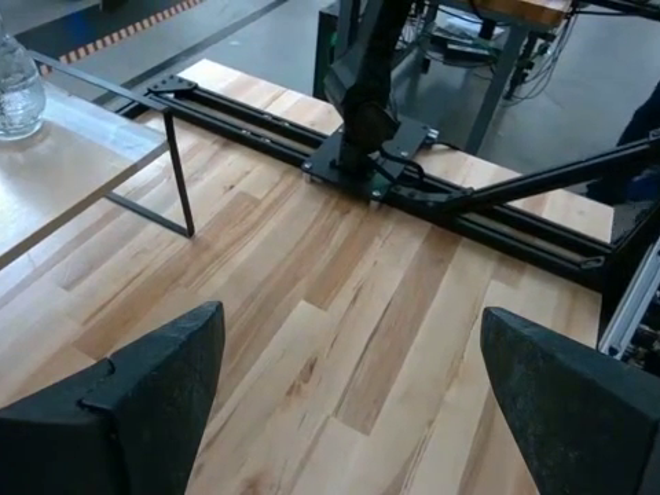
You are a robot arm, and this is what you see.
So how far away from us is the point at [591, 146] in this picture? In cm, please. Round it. 215 cm
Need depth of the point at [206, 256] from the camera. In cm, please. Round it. 54 cm
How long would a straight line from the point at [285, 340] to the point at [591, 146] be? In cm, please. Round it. 220 cm
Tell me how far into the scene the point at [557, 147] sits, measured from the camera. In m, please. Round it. 2.11 m
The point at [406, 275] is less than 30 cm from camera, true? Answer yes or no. no
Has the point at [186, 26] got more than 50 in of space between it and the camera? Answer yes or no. yes
